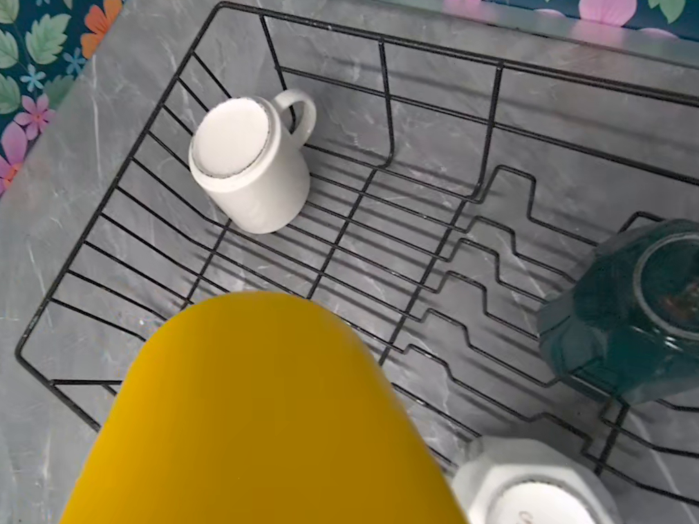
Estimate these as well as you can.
Q1. From this vantage point, how far off is the dividers seen at (494,249)?
[1] 40.5 cm [2] 19.0 cm
A1. [1]

Q2. From this vantage point, how far off is the dark green mug seen at (665,310)?
[1] 14.1 cm [2] 24.1 cm
A2. [2]

Q3. From this vantage point, how far off is the surface at (439,157)?
[1] 195.3 cm [2] 44.3 cm [3] 93.1 cm
A3. [2]

Q4. From this vantage point, how far off is the surface at (600,426)?
[1] 35.2 cm [2] 70.5 cm [3] 282.5 cm [4] 141.1 cm
A4. [1]

Q5. From this vantage point, how far off is the surface at (474,81)?
[1] 46.4 cm [2] 26.3 cm [3] 81.8 cm
A5. [1]

Q6. From this vantage point, how far off is the surface at (299,81)?
[1] 35.9 cm [2] 50.6 cm
A6. [2]

Q7. For this image, determine the depth of the surface at (211,285).
[1] 44.3 cm [2] 12.1 cm [3] 6.3 cm [4] 23.1 cm
A7. [1]

Q8. Is the separation between the surface at (429,70) and the camera under 28 cm?
[1] Yes [2] No
A8. [2]

